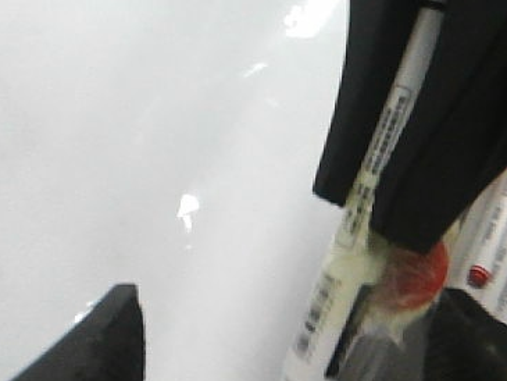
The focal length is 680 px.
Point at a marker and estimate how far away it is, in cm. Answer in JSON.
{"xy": [356, 260], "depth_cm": 16.9}
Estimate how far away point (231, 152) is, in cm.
35.5
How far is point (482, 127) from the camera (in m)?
0.149
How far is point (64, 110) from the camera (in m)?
0.323
